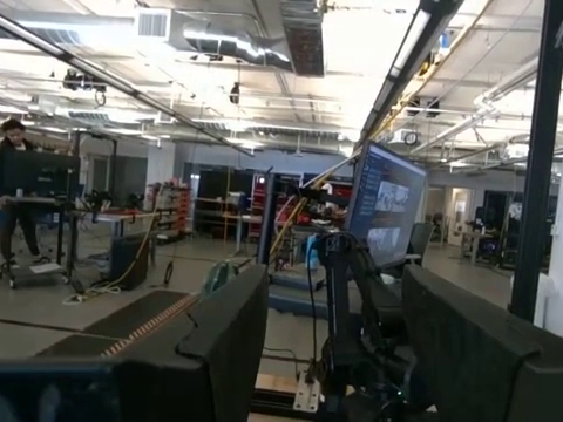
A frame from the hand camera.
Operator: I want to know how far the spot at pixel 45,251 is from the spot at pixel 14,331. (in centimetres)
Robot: About 171 centimetres
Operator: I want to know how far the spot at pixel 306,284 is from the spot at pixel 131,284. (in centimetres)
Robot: About 344 centimetres
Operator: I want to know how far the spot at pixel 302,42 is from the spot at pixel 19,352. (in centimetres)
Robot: About 315 centimetres
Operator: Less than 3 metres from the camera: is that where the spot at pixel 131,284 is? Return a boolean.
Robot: False
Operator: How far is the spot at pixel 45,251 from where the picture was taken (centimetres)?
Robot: About 446 centimetres
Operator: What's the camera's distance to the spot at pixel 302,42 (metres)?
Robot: About 3.24 metres
